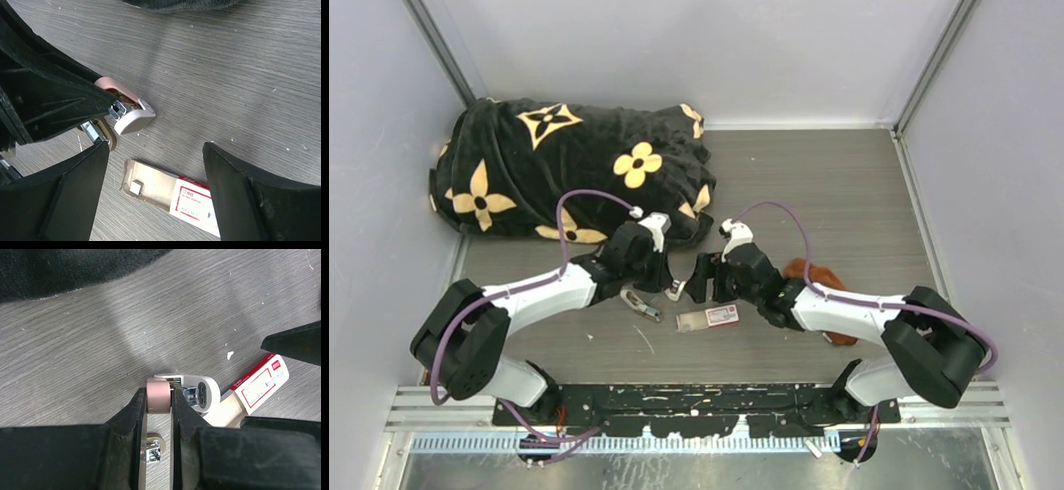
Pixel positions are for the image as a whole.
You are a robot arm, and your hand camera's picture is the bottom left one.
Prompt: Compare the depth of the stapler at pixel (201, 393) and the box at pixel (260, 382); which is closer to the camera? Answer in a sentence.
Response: Between the box at pixel (260, 382) and the stapler at pixel (201, 393), the nearer to the camera turns out to be the stapler.

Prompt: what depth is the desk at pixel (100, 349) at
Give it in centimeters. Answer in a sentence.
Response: The distance between the lens and the desk at pixel (100, 349) is 17.2 cm.

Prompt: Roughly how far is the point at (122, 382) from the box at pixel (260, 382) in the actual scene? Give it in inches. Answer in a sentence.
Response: The distance from the point at (122, 382) to the box at pixel (260, 382) is 6.0 in.

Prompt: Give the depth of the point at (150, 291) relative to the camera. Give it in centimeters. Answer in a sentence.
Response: In camera coordinates, the point at (150, 291) has a depth of 17.6 cm.

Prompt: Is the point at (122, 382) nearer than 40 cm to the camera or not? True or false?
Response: true

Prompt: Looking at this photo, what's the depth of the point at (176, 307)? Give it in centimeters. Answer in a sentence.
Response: The distance between the lens and the point at (176, 307) is 18.6 cm.

